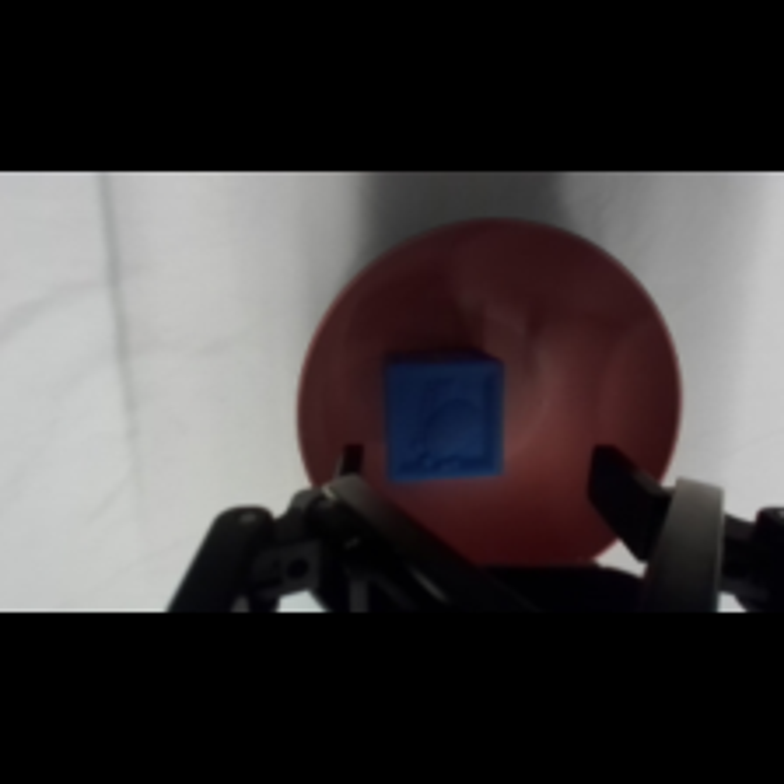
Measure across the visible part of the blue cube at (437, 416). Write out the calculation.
Real span ≈ 5.7 cm
Edge pixels: (386, 416), (502, 416)
Span in the image = 502 - 386 = 116 px
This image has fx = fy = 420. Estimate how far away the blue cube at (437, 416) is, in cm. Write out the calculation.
Depth = focal length × real span / span in the image = 420 × 5.7 / 116 = 20.6 cm
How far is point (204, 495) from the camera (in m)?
0.26
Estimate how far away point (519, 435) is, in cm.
25.5
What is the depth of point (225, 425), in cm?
25.4
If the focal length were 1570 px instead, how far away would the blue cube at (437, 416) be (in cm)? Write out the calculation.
Depth = focal length × real span / span in the image = 1570 × 5.7 / 116 = 77.1 cm
